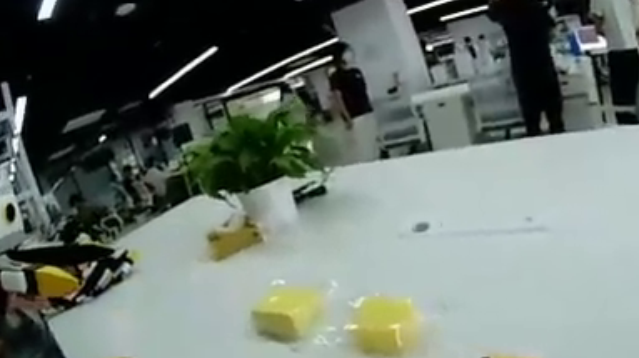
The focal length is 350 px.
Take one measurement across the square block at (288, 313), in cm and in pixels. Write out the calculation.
Physical span: about 9.9 cm
Edges: (252, 311), (320, 316)
Apparent span = sqrt((320 - 252)^2 + (316 - 311)^2) = 68 px
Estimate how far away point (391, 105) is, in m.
3.603
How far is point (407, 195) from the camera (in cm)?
85.5
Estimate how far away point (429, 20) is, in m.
5.418
